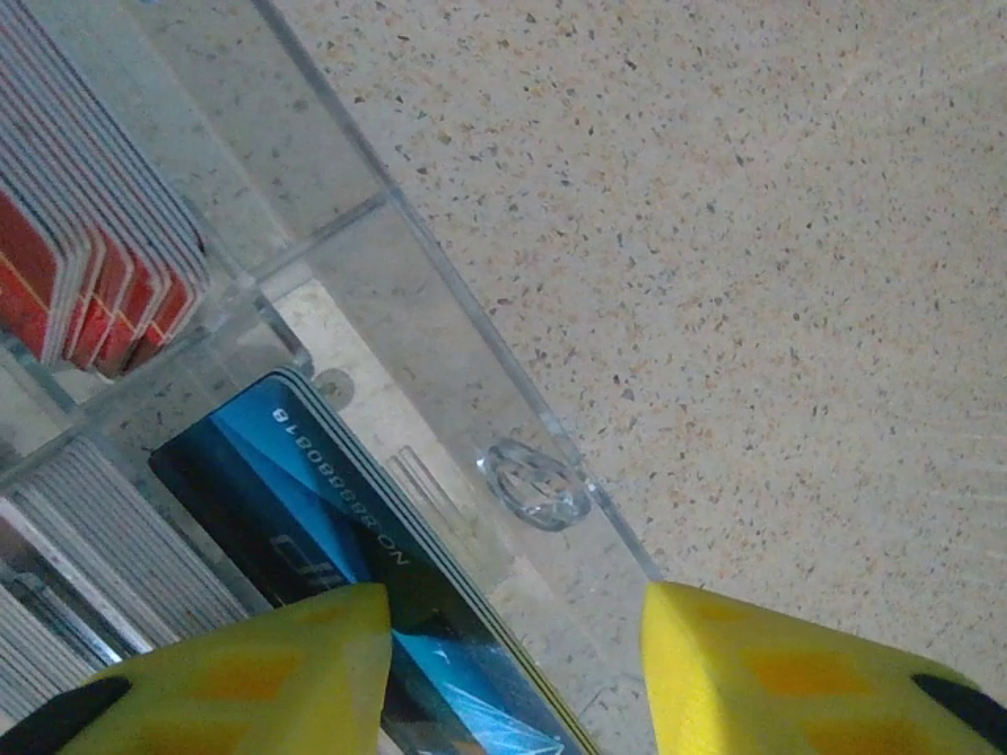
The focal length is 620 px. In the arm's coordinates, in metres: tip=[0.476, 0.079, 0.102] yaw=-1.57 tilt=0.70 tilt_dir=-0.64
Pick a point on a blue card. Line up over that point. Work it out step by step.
Blue card: at (301, 474)
Spot straight below the gripper: (514, 612)
Offset right in the image ≈ -0.030 m
Offset up in the image ≈ 0.022 m
Image right, in the arm's axes = (cos(yaw), sin(yaw)) = (cos(-1.57), sin(-1.57)) = (0.001, -1.000)
Image up, in the arm's axes = (-sin(yaw), cos(yaw)) = (1.000, 0.001)
Move = offset right × image right + offset up × image up = -0.030 × (0.001, -1.000) + 0.022 × (1.000, 0.001) = (0.022, 0.030) m
Goal = tip + move = (0.476, 0.079) + (0.022, 0.030) = (0.498, 0.109) m
Distance to move = √(0.022² + 0.030²) = 0.037 m
Lined up before the move (within 0.02 m)? 0.037 ≥ 0.02, so no
